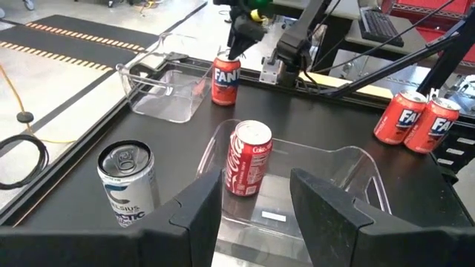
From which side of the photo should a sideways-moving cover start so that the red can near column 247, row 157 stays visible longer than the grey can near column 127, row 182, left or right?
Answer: left
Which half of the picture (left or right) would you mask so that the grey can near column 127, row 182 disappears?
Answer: left
